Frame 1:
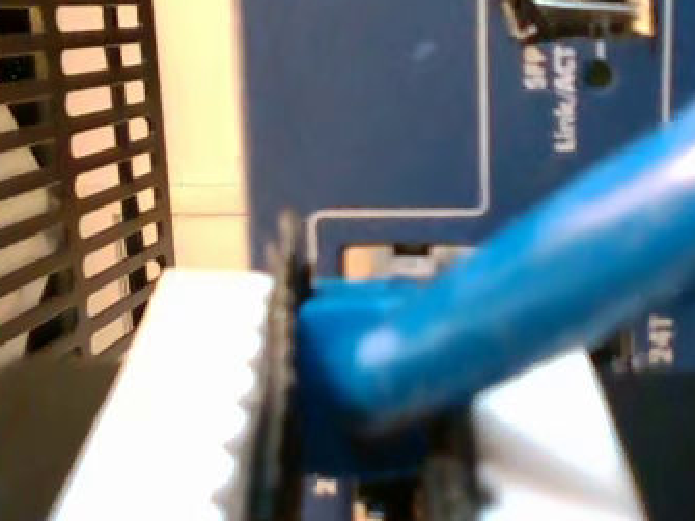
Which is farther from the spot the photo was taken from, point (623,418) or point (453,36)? point (453,36)
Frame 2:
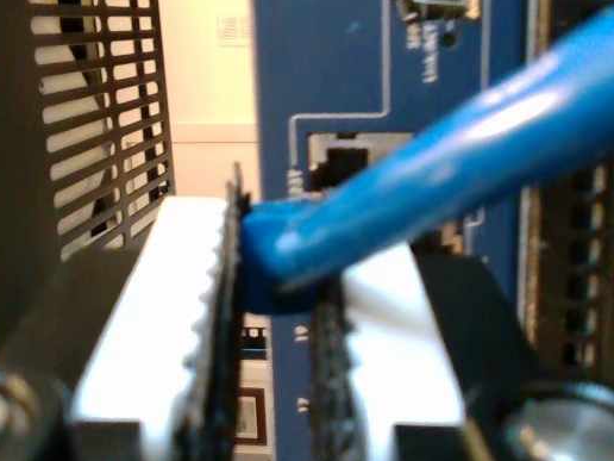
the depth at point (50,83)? 36.3 cm
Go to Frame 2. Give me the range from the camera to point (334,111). 12.4 cm
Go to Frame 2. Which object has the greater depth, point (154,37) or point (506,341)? point (154,37)
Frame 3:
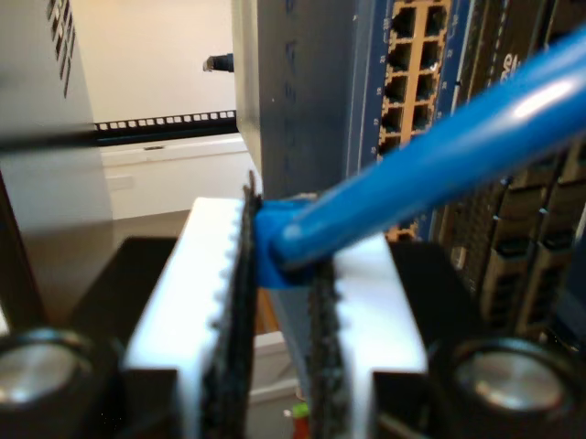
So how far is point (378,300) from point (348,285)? 0.5 cm
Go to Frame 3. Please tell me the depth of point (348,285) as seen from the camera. 8.0 cm
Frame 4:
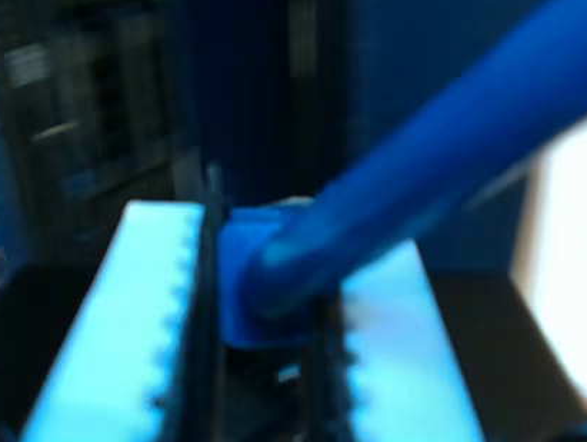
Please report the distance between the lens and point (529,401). 7.2 cm
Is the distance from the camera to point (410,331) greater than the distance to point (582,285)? no
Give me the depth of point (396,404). 7.1 cm
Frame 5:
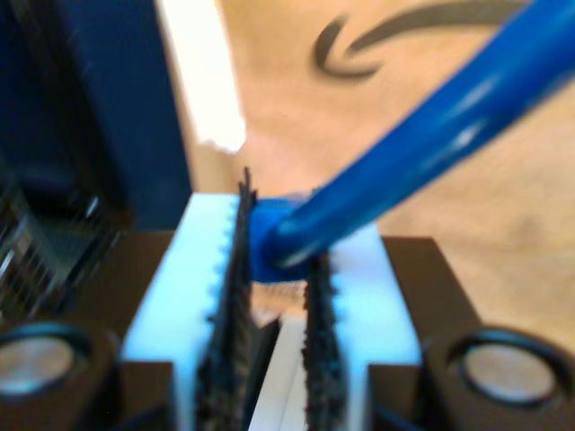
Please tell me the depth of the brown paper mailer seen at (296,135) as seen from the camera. 47.5 cm
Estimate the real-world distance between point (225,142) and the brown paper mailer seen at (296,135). 7.2 cm
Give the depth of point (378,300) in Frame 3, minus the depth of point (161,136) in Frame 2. -45.4 cm
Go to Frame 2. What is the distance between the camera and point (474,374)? 7.1 cm
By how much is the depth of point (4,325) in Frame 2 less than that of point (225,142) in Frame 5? 16.9 cm
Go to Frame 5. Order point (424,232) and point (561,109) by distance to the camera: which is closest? point (561,109)
